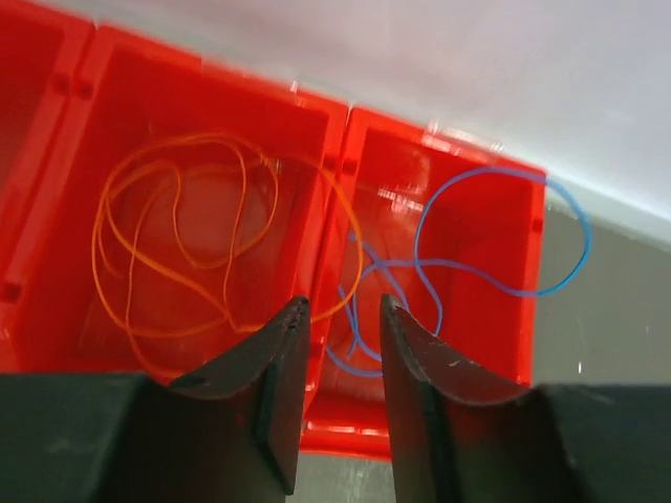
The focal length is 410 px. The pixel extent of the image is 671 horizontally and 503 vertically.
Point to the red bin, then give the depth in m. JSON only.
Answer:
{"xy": [351, 136], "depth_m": 0.204}

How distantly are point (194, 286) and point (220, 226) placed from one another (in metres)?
0.040

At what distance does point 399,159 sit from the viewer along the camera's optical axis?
0.235 metres

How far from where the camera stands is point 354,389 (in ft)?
0.859

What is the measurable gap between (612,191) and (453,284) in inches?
6.92

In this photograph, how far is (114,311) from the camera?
0.760ft

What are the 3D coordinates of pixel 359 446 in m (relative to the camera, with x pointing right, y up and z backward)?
(0.010, -0.105, -0.219)

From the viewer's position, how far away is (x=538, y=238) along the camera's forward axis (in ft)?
0.745

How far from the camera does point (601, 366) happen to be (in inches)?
12.54

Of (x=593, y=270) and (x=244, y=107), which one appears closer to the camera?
(x=244, y=107)

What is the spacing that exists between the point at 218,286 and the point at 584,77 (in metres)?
0.252

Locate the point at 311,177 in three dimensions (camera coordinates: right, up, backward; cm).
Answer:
(-1.5, 3.8, -20.6)

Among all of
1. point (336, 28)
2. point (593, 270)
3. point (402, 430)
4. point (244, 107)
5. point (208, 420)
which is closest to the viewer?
point (208, 420)

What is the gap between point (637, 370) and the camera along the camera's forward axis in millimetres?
327

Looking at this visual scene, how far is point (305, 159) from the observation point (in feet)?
0.785

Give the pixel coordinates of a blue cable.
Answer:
(493, 169)

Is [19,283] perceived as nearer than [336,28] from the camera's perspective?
Yes

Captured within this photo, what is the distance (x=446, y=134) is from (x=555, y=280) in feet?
0.573

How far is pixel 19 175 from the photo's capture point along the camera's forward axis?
0.536 ft

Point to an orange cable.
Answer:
(189,137)
